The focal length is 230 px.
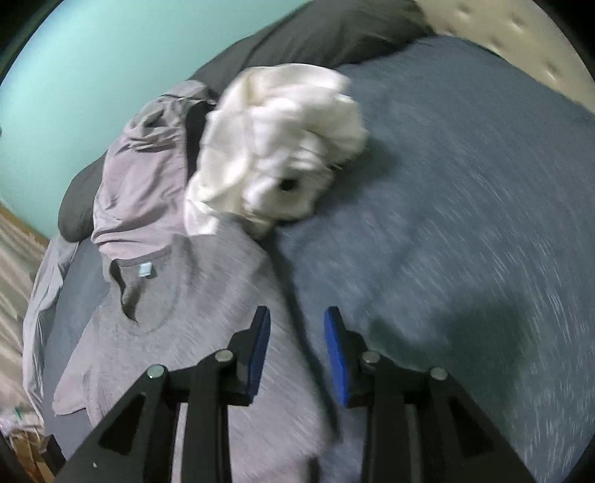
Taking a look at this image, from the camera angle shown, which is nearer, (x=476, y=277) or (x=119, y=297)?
(x=476, y=277)

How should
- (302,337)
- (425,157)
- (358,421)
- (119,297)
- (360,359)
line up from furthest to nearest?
1. (119,297)
2. (425,157)
3. (302,337)
4. (358,421)
5. (360,359)

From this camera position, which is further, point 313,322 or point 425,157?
point 425,157

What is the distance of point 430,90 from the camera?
0.920 ft

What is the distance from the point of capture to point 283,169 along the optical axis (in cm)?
18.2

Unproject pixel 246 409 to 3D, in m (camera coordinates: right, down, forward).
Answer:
(-0.040, 0.122, 0.148)

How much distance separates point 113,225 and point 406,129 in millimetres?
518

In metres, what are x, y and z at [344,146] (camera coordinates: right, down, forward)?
(0.048, -0.109, 0.206)

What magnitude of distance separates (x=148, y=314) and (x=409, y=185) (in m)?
0.368

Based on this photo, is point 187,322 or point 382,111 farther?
point 382,111

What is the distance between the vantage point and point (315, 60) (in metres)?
0.450

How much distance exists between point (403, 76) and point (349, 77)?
0.140m

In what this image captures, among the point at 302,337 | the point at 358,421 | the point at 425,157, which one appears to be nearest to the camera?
the point at 358,421

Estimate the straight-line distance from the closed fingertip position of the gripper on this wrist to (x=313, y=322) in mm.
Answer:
58

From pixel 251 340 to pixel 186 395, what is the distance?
37mm

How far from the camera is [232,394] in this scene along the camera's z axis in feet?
0.215

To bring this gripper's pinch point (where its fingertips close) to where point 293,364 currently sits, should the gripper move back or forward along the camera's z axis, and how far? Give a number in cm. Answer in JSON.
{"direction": "forward", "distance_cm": 2.3}

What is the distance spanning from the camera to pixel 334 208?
9.15 inches

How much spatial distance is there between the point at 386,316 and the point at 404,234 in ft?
0.245

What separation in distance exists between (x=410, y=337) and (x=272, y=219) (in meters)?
0.173

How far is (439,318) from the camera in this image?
142 mm

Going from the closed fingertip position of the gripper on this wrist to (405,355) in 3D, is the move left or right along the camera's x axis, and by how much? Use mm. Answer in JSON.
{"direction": "right", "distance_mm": 77}

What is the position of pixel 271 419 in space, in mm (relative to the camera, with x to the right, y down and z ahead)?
(-19, 120, 135)

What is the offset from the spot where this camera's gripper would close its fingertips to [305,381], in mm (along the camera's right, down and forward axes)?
(5, 53, 16)

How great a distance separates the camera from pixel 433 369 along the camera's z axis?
66 mm

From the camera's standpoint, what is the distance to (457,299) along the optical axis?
14.1 cm

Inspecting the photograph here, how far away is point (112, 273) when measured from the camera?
31.1cm
